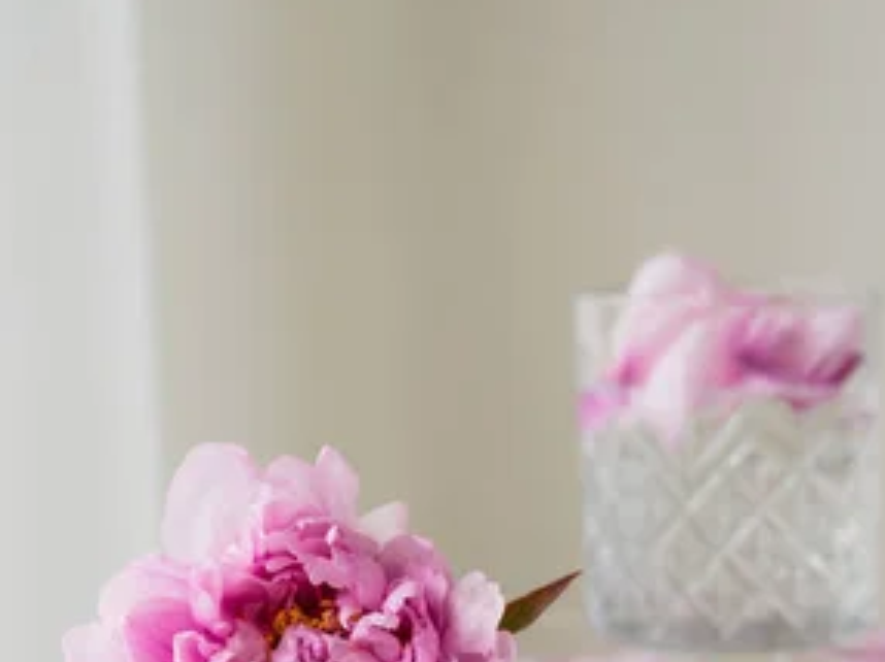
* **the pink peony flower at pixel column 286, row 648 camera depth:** 0.95m
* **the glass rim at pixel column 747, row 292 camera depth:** 1.18m
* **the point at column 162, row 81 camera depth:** 1.54m
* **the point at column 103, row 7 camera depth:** 1.45m
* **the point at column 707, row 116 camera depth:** 1.57m
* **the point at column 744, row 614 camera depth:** 1.18m
